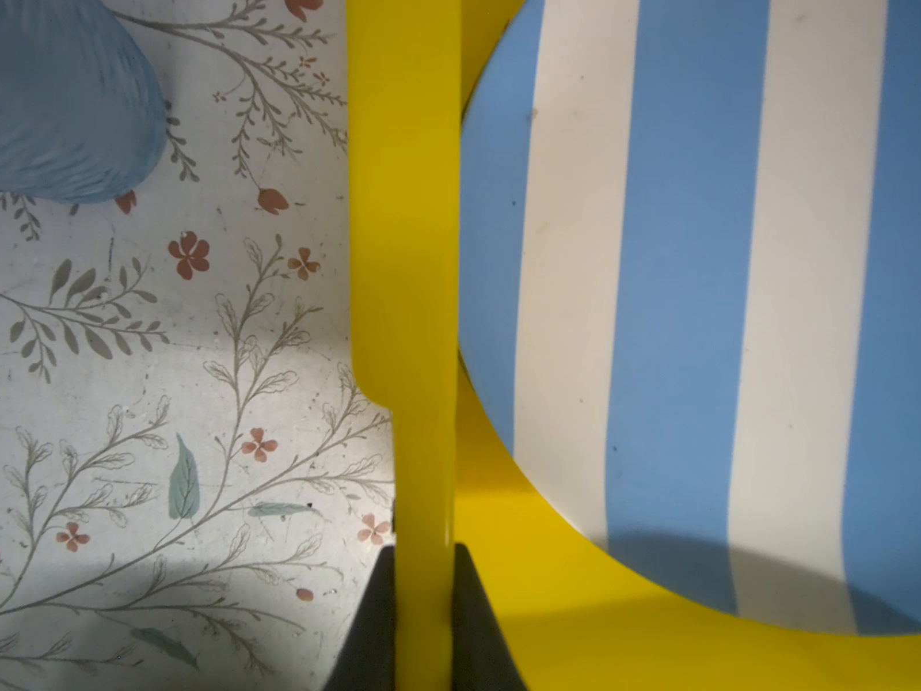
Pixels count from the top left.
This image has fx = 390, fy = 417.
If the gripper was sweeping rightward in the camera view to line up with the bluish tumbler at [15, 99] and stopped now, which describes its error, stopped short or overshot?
Overshot

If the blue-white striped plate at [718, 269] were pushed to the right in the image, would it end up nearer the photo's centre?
No

